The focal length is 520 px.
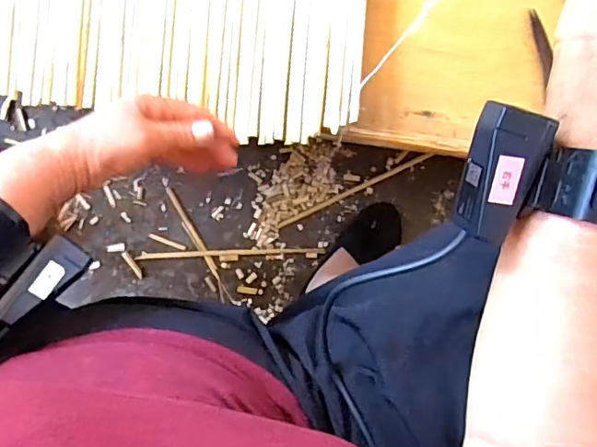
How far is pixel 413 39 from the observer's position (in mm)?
520

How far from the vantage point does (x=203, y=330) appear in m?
0.426

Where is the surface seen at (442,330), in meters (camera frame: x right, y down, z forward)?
(0.097, 0.072, 0.349)

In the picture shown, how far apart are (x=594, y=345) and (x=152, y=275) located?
0.601 m

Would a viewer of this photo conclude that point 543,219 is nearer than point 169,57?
Yes

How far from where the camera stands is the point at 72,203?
0.726m

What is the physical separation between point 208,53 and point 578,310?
0.384 meters

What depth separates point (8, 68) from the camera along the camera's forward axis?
0.478 metres

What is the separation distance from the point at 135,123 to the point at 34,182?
3.20 inches

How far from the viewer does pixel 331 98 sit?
47.7 centimetres

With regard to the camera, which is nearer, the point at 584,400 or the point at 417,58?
the point at 584,400

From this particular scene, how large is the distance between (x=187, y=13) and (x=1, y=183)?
246 mm

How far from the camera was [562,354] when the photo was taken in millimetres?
263

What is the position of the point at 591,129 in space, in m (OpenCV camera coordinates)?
(0.144, -0.046, 0.255)

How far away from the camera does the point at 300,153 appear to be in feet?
2.480

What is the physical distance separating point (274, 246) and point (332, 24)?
1.163 ft

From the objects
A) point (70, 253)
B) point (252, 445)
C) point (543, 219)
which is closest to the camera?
point (252, 445)

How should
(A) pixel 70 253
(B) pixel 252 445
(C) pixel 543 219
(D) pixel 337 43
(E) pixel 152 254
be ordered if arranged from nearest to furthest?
1. (B) pixel 252 445
2. (C) pixel 543 219
3. (A) pixel 70 253
4. (D) pixel 337 43
5. (E) pixel 152 254

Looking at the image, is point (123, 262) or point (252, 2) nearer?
point (252, 2)

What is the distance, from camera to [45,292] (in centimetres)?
35.6

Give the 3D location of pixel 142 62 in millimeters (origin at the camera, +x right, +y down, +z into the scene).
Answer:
(-147, -152, 487)

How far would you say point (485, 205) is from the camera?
0.269 m

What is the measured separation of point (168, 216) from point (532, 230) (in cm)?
56.0
